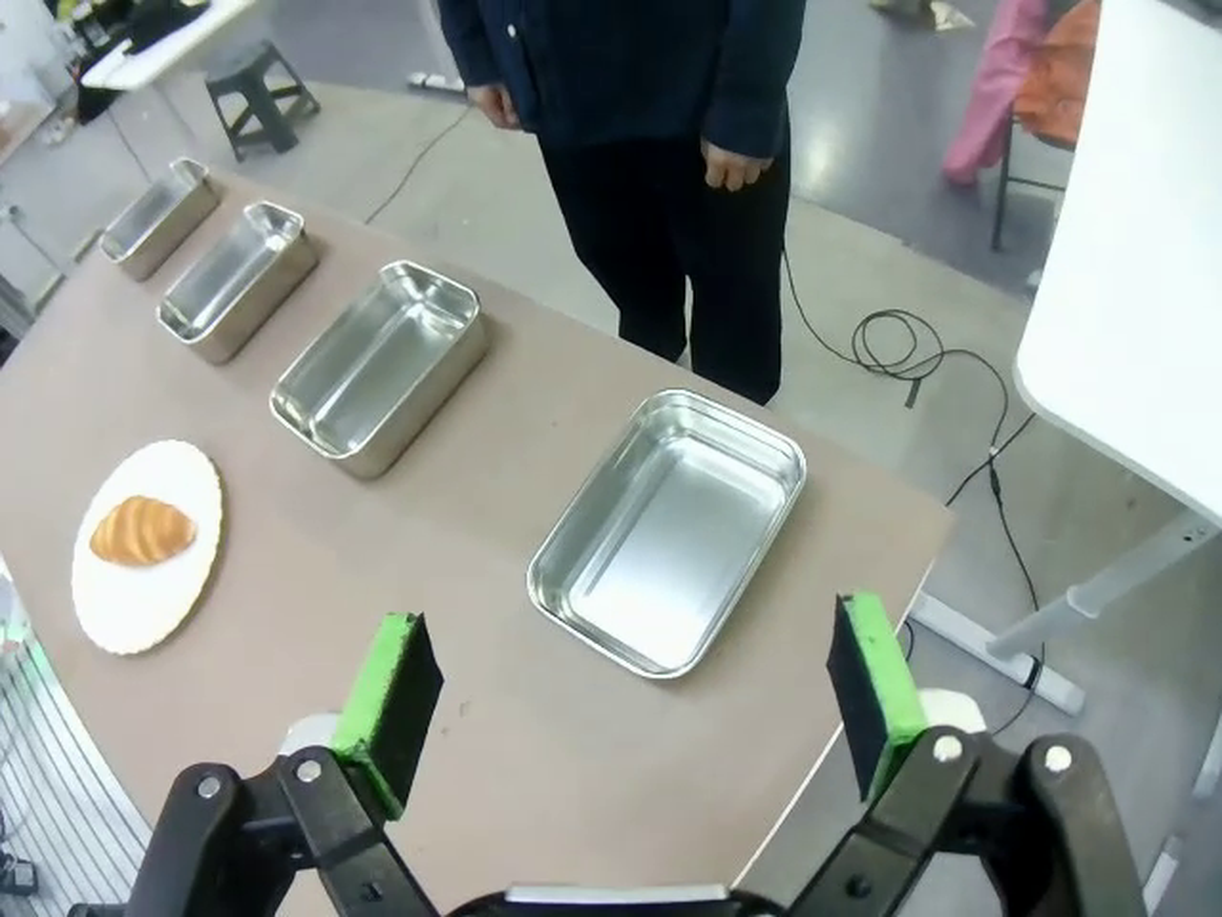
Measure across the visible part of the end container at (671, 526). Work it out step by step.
Actual size ≈ 19.0 cm
Edges: (594, 646), (740, 413)
Size in pixels = √((740 - 594)² + (646 - 413)²) = 275 px
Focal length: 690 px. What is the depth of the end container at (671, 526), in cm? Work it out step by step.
Distance = focal length · actual size / size in pixels = 690 · 19.0 / 275 = 47.7 cm
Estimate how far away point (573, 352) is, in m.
0.579
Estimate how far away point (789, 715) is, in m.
0.426
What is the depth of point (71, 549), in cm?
59.1
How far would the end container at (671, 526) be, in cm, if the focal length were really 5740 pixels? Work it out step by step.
Distance = focal length · actual size / size in pixels = 5740 · 19.0 / 275 = 396.6 cm
